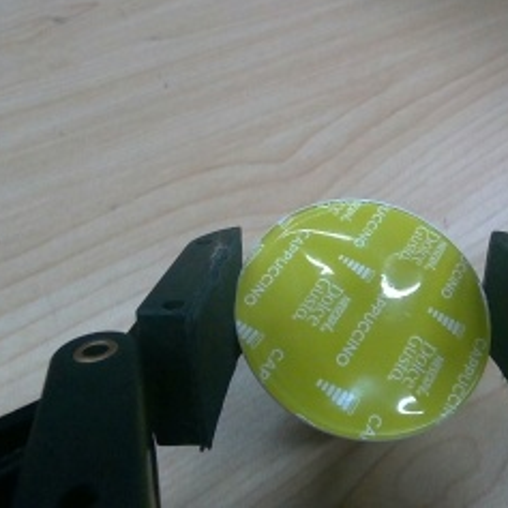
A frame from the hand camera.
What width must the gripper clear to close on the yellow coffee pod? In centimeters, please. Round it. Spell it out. Five centimetres.
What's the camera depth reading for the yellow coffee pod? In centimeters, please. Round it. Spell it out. Eight centimetres.
